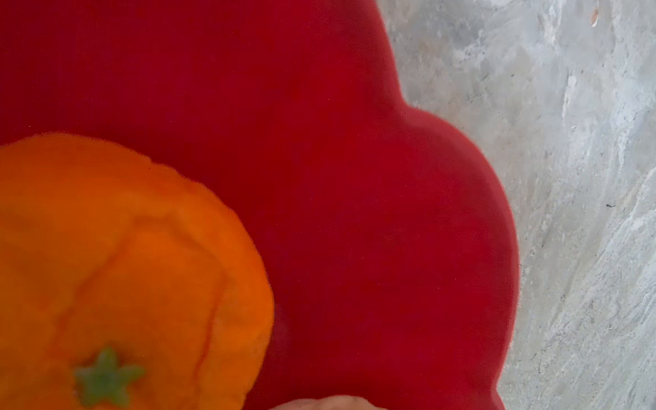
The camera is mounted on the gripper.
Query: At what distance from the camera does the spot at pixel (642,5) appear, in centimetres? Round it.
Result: Around 23 centimetres
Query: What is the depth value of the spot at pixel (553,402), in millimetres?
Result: Around 230 millimetres
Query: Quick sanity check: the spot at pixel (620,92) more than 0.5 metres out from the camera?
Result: No
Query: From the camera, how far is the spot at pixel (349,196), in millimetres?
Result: Around 100 millimetres
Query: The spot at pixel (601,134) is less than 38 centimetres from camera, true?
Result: Yes
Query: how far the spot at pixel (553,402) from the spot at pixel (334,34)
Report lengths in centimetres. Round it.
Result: Around 26 centimetres
